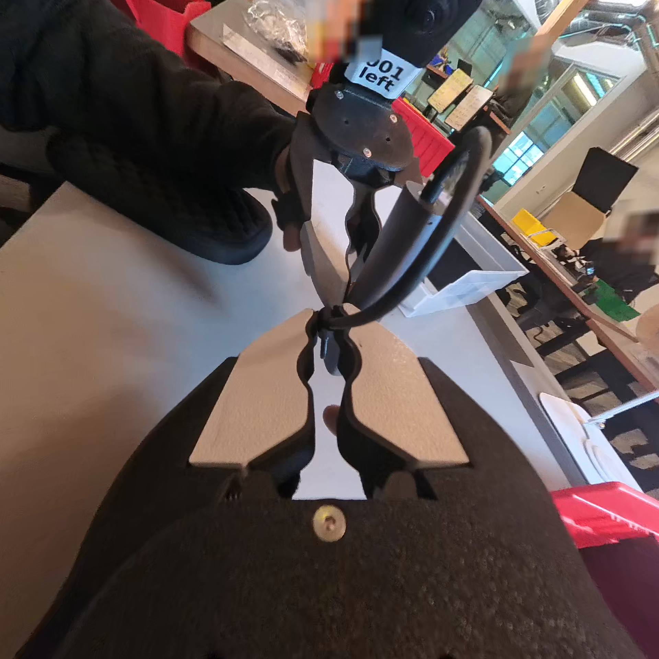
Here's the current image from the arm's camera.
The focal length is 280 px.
range to the spot at pixel [270, 590] ... 4.2 cm
3D distance between the spot at pixel [270, 590] and the spot at pixel [220, 154] ... 29.8 cm
the spot at pixel [371, 117] distance to camera ... 18.0 cm
